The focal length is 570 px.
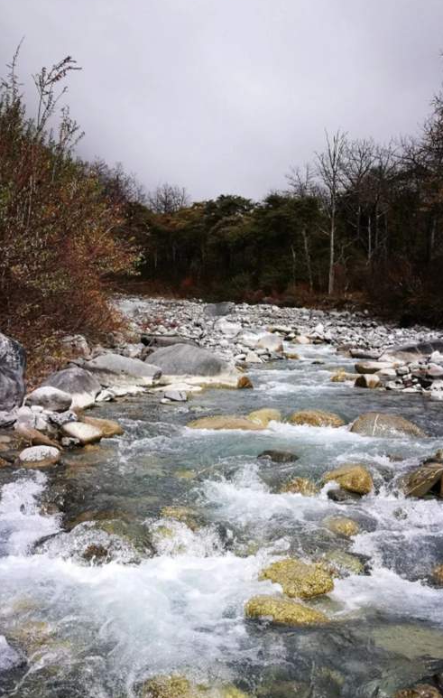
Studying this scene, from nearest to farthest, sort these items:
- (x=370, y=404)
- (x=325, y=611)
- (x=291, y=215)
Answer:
1. (x=325, y=611)
2. (x=370, y=404)
3. (x=291, y=215)

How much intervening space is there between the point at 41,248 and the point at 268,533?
20.3 ft

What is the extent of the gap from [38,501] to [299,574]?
8.75 ft

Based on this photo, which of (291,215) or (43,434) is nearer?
(43,434)

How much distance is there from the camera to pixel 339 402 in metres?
9.94

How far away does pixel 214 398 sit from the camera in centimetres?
1027

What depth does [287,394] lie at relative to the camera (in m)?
10.6

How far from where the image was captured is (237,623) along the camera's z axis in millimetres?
3656

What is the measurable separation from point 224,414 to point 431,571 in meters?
5.07

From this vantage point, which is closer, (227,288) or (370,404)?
(370,404)

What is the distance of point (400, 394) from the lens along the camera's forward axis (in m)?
10.8

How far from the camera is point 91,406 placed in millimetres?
9210

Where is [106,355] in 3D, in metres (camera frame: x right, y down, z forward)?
(-2.36, 0.14, 11.87)

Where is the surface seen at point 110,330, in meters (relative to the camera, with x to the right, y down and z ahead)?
(-2.61, -0.44, 13.57)

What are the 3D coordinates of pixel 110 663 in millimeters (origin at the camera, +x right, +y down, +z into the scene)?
(-637, 1807, 3235)

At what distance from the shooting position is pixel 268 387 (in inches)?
443

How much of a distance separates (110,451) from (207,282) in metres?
34.7

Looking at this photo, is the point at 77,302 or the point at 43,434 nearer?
the point at 43,434

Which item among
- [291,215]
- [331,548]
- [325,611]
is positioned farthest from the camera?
[291,215]

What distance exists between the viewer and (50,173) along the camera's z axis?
1035cm

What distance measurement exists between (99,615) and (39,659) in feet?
1.74

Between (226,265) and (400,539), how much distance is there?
1487 inches

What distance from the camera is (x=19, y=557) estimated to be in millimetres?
4452
